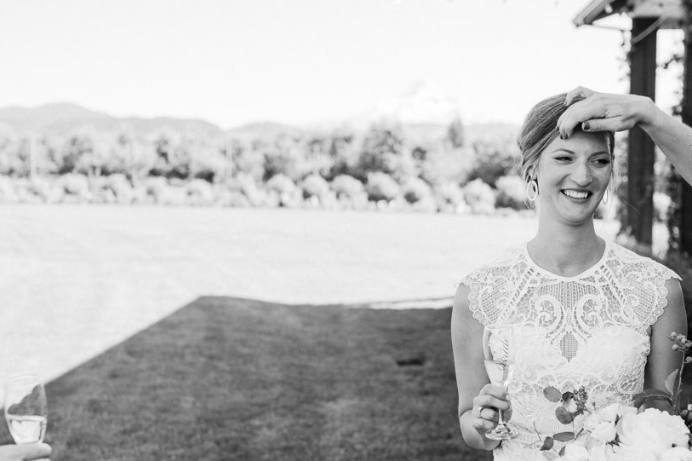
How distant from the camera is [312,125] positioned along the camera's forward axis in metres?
40.6

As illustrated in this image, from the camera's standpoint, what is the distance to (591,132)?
2.43 metres

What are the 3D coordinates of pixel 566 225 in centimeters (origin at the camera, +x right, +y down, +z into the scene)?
(64, -1, 252)

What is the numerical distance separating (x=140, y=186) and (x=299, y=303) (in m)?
21.8

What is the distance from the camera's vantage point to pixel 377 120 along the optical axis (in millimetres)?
38384

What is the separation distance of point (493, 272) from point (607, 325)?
37 cm

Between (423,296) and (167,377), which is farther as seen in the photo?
(423,296)

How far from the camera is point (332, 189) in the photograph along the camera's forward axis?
3453 cm

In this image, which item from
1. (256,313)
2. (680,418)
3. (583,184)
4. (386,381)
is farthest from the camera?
(256,313)

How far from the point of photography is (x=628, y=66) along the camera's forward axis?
1331 cm

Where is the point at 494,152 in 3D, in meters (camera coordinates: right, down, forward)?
(6.04, -3.18, 35.36)

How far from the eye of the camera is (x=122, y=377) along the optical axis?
29.2 feet

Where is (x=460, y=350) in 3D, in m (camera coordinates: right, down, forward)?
(0.35, 0.36, 2.59)

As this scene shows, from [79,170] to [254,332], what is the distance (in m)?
28.3

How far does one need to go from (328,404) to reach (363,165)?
2943cm

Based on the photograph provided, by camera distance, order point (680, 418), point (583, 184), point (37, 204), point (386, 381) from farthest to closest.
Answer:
point (37, 204)
point (386, 381)
point (583, 184)
point (680, 418)

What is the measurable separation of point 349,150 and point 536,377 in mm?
35049

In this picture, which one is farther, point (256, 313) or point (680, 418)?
point (256, 313)

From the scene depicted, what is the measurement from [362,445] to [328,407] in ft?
4.07

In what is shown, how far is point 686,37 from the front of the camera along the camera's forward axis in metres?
10.4

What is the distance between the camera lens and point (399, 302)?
46.0 ft

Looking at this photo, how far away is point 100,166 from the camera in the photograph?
3733cm

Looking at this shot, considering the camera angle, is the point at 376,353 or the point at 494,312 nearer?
the point at 494,312
